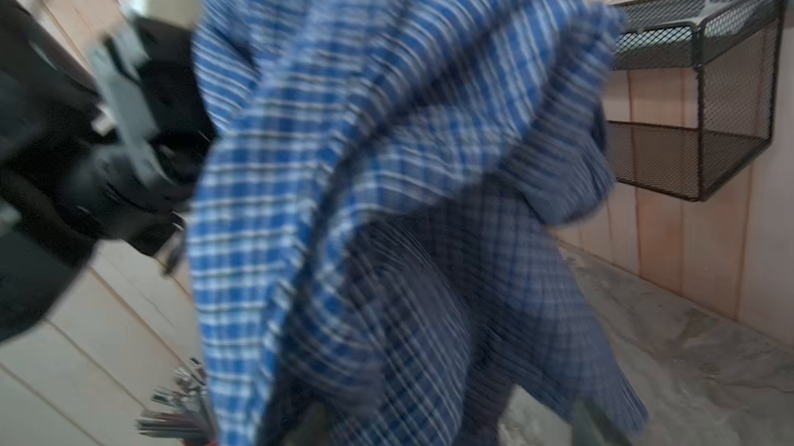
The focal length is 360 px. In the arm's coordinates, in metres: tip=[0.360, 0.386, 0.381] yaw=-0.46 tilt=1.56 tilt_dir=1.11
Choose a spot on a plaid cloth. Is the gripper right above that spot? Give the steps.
Plaid cloth: pixel (404, 67)
Going straight down, the gripper lands: below the picture
Gap right in the picture ≈ 0.017 m
Gap up in the picture ≈ 0.024 m
Picture right, in the arm's axes = (cos(yaw), sin(yaw)) = (cos(-0.46), sin(-0.46)) = (0.896, -0.444)
Picture up, in the arm's axes = (-sin(yaw), cos(yaw)) = (0.444, 0.896)
Move = gap right × picture right + gap up × picture up = 0.017 × (0.896, -0.444) + 0.024 × (0.444, 0.896) = (0.026, 0.014) m
New position = tip + move = (0.360, 0.386) + (0.026, 0.014) = (0.386, 0.400) m
Length of the move = √(0.026² + 0.014²) = 0.030 m
Lined up (within 0.02 m)? 0.030 ≥ 0.02, so no
